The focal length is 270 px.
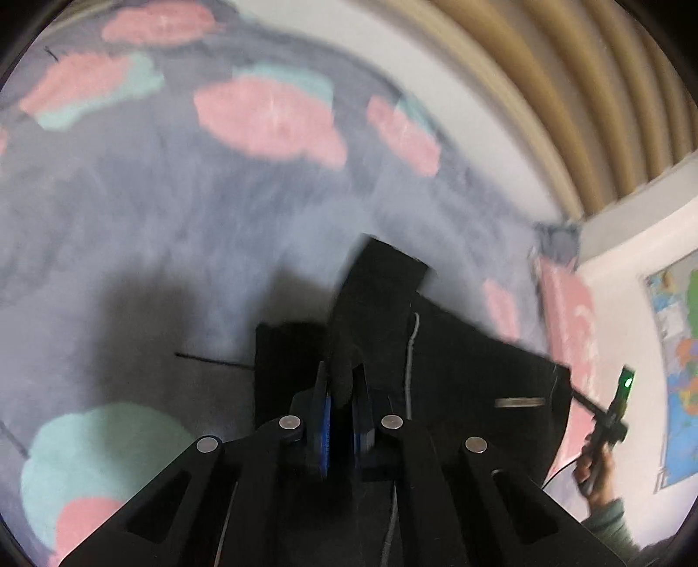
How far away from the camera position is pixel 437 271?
13.37 inches

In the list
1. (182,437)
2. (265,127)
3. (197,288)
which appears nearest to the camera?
(182,437)

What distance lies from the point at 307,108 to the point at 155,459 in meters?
0.378

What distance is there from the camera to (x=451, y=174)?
0.490 metres

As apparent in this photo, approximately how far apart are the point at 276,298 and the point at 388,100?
0.463m

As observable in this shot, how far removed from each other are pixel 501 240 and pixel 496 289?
0.193 m

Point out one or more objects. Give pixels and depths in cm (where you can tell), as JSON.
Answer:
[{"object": "grey bedspread", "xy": [174, 227], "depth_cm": 15.6}, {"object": "map", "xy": [680, 371]}, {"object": "black garment", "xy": [457, 357]}]

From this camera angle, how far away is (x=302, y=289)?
0.206 metres

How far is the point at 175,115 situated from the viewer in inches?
6.63

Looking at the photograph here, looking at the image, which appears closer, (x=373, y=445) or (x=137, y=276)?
(x=373, y=445)

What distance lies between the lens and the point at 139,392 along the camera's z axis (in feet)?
0.373

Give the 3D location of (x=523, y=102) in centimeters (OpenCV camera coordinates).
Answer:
(42.8, -47.6, 41.7)

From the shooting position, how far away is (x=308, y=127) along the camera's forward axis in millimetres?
266

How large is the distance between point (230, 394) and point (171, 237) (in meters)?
0.112

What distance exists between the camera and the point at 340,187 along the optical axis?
0.270 m

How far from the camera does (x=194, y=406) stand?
0.133 meters

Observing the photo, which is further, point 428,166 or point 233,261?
point 428,166

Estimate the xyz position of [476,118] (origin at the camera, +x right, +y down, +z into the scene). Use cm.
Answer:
(33.2, -46.2, 52.3)
